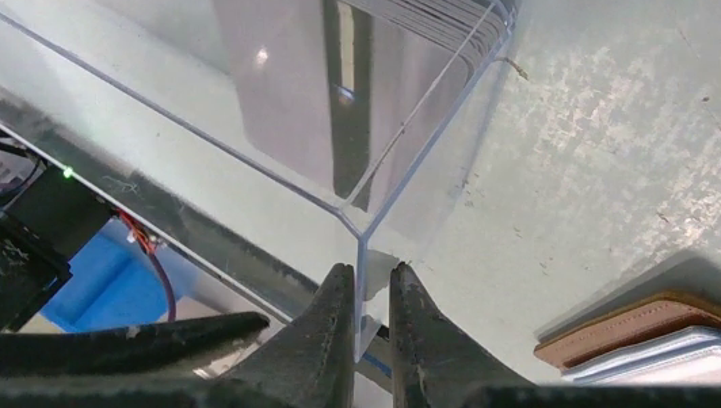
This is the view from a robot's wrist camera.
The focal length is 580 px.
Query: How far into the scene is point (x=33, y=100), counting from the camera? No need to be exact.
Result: 42 centimetres
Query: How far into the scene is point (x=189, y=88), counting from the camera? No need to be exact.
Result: 25 centimetres
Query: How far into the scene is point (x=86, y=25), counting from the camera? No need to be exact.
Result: 26 centimetres
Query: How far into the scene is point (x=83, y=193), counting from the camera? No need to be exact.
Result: 46 centimetres
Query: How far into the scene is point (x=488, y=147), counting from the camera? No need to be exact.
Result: 16 centimetres
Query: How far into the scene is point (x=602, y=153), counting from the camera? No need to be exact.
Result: 14 centimetres
